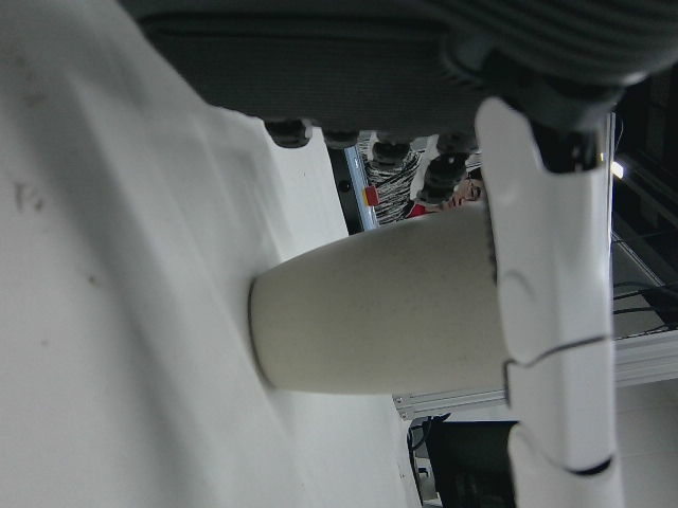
Prompt: How much is the distance from pixel [250, 429] to the cup at [377, 319] in cm?
Response: 6

Prompt: How much is the distance from pixel [480, 138] to pixel [37, 145] in cm?
Response: 9

Prompt: How much is the distance from pixel [395, 285] to pixel [340, 463] in cm?
Response: 18

Prompt: How much is the distance from pixel [412, 277] to pixel [279, 178] in cm?
Response: 15

Prompt: How far off is the cup at [377, 319] from whoever took this picture in cm?
Response: 18

Prompt: How far away from the viewer does pixel [279, 178] sit in cm?
Response: 31

Prompt: Depth of pixel [395, 285] from the viewer in cm?
Response: 18

